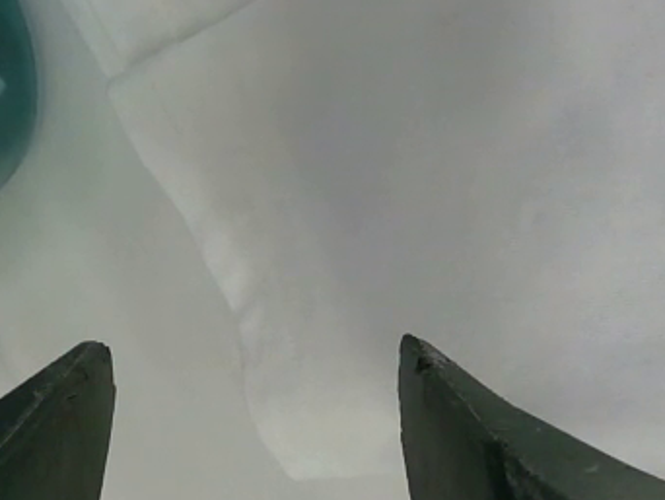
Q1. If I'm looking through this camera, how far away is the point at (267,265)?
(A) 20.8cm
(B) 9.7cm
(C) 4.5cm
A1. A

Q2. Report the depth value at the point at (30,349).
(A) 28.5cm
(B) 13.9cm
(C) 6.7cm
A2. A

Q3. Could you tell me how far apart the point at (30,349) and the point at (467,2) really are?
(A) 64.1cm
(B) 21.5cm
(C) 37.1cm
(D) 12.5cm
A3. B

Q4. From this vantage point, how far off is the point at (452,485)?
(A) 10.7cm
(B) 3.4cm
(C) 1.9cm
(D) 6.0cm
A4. A

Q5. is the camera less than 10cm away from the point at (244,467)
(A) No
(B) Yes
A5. A

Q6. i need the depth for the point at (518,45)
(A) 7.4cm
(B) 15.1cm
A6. B

